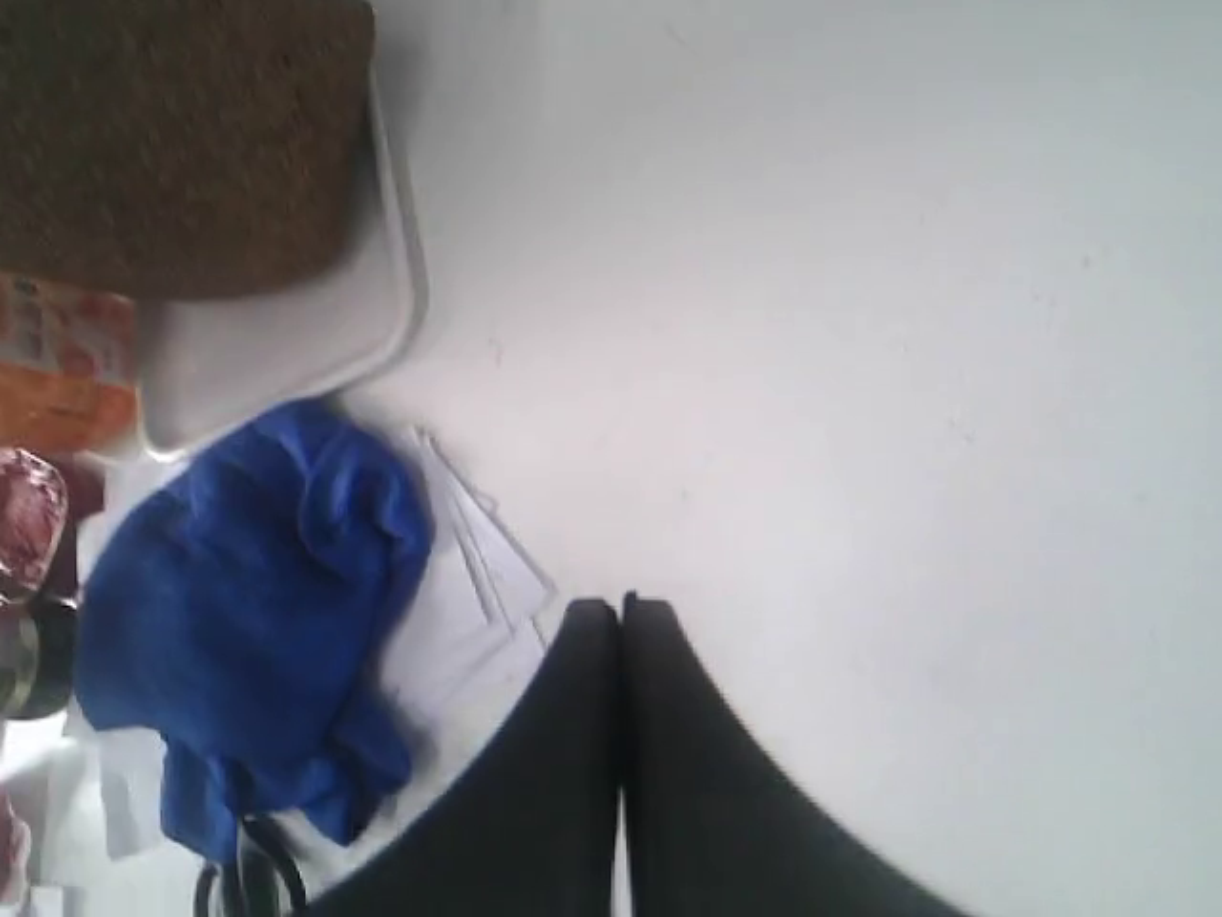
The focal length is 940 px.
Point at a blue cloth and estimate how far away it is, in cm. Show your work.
Position in the image: (243, 597)
Edge pixels: (230, 860), (270, 413)
Span in the image = sqrt((270 - 230)**2 + (860 - 413)**2) = 449 px
True span ~ 21.0 cm
Depth = focal length * true span / span in the image = 940 * 21.0 / 449 = 44.0 cm
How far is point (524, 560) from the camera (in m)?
0.410
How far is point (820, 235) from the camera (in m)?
0.376
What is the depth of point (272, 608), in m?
0.424
